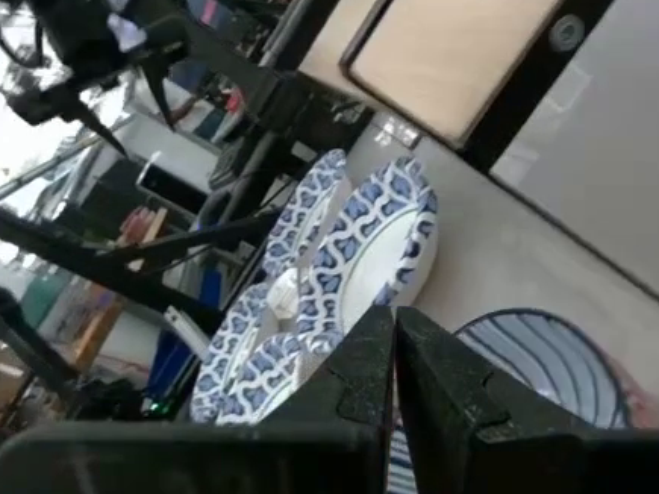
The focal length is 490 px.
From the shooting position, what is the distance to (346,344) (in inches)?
3.25

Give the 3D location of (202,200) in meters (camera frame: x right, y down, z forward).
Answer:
(-0.463, -0.170, 1.816)

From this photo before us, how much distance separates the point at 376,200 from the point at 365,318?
0.37 meters

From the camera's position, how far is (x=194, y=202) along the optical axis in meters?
1.81

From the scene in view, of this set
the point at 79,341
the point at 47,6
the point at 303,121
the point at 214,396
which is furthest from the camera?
the point at 79,341

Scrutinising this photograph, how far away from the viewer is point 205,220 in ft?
3.98

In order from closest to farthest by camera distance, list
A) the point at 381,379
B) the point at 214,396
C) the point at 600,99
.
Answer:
the point at 381,379
the point at 600,99
the point at 214,396

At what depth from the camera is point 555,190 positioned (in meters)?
0.30

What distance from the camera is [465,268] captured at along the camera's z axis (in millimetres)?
339

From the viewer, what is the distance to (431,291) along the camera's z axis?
0.36m

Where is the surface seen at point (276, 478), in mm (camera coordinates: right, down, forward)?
(-4, 16, 35)

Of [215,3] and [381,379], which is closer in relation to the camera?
[381,379]

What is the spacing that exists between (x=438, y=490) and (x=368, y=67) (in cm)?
8.2

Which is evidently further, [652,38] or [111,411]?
[111,411]

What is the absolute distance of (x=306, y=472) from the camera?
0.03 m

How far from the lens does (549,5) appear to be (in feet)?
0.35

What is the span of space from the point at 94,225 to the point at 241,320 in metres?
3.22

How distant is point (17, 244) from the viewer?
2.302 feet

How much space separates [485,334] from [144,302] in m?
0.66

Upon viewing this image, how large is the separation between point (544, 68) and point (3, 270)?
3.70 meters

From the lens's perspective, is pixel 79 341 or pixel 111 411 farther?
pixel 79 341

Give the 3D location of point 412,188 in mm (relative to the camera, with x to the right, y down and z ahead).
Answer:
(70, -49, 411)
